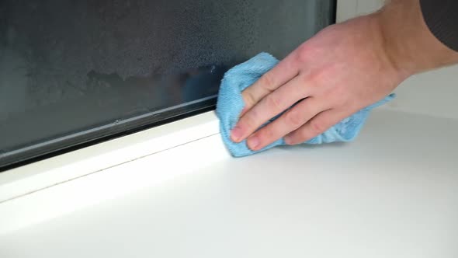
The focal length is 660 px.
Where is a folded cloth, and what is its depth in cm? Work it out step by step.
Position in the image: (237, 106)
Opposite edges: (218, 95), (361, 127)
Size in pixels = sqrt((361 - 218)^2 + (127 - 95)^2) = 147 px
Real size ≈ 15.5 cm
Distance = focal length * real size / size in pixels = 660 * 15.5 / 147 = 69.6 cm
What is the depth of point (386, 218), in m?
0.583
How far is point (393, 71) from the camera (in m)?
0.629
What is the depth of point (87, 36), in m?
0.626
